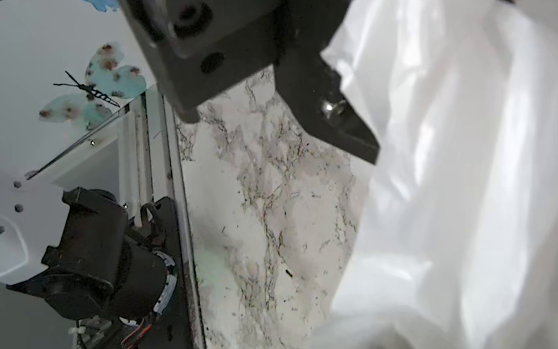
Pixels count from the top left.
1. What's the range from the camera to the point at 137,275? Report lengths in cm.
47.6 centimetres
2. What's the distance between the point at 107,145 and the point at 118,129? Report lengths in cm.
2.7 centimetres
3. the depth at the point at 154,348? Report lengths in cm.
48.8 centimetres
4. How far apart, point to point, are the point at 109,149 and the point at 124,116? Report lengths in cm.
5.3 centimetres
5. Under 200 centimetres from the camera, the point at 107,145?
yes
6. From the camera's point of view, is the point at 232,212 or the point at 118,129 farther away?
the point at 118,129
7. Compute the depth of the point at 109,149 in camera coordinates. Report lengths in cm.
69.8 centimetres
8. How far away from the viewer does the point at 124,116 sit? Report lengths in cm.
71.7 centimetres
